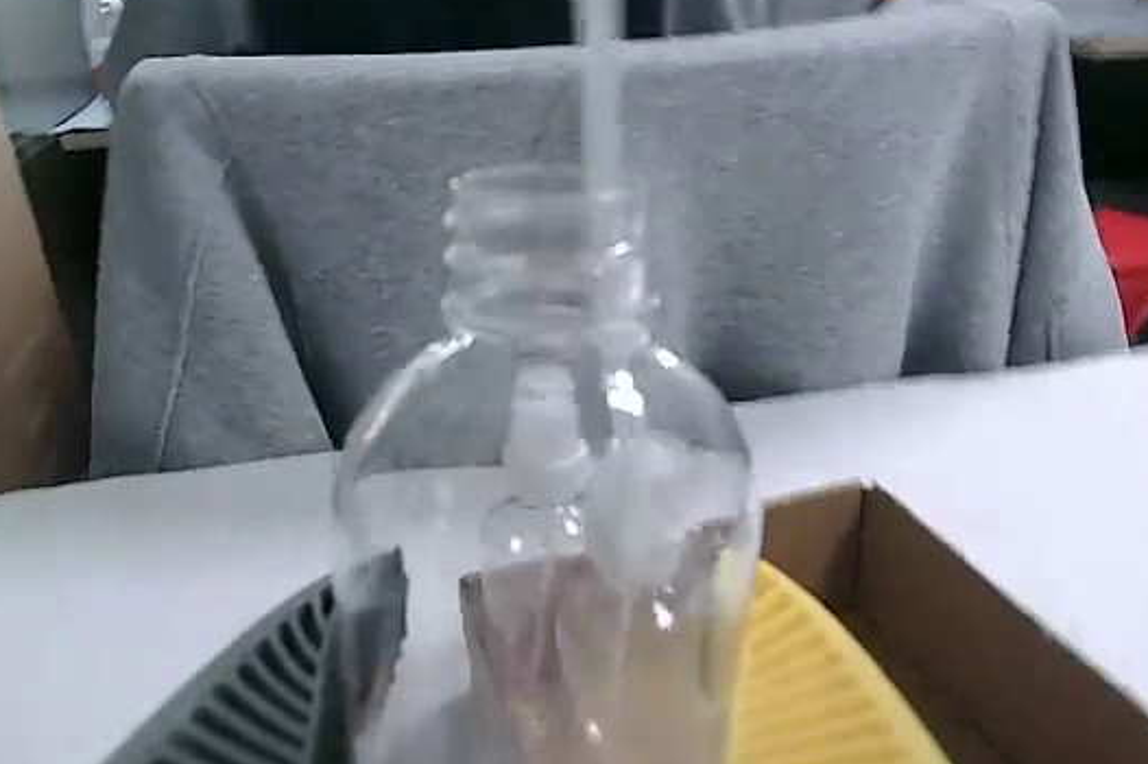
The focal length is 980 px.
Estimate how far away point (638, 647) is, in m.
0.09
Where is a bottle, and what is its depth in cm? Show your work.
Location: (546, 509)
Opposite edges: (345, 529), (758, 529)
Size in the image = 758 - 345 = 413 px
True size: about 4.0 cm
Distance = focal length * true size / size in the image = 980 * 4.0 / 413 = 9.5 cm
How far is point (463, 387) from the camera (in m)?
0.09
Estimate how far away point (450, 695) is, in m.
0.09
